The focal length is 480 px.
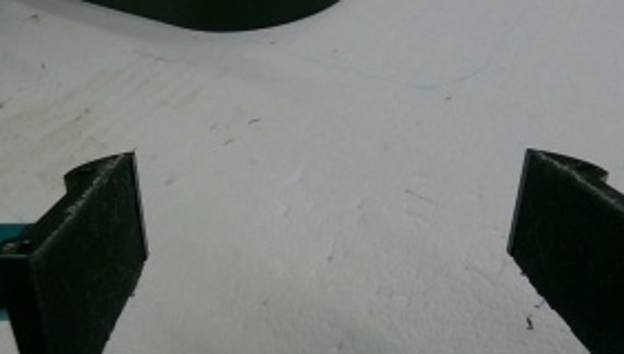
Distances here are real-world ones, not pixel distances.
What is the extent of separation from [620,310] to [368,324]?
80 millimetres

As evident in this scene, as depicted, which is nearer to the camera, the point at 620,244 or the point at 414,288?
the point at 620,244

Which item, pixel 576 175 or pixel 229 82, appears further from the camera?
pixel 229 82

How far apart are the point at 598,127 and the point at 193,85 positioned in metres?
0.191

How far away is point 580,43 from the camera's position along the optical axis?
0.256 m

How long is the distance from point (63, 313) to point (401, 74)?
20.8cm

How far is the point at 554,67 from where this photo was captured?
242 mm

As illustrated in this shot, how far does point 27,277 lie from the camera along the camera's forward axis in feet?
0.212

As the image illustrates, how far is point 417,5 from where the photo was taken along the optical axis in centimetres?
30.1

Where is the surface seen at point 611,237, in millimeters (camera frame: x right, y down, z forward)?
(50, 10, 81)

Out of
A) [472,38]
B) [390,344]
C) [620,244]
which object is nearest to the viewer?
[620,244]

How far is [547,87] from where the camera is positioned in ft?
0.755

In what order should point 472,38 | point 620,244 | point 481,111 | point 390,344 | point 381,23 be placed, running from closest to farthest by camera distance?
point 620,244, point 390,344, point 481,111, point 472,38, point 381,23

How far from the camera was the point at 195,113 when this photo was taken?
23.7 cm

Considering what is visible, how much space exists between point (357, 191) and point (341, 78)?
8.1 centimetres

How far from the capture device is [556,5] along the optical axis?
0.286m

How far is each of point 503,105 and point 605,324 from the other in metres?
0.156

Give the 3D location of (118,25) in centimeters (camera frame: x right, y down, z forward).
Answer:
(-12.8, -10.0, 31.8)

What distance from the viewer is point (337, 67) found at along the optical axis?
257 mm

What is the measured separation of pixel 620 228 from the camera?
8.0 cm

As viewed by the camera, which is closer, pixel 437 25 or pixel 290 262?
pixel 290 262

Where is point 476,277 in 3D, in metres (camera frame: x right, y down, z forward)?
(0.054, 0.033, 0.157)
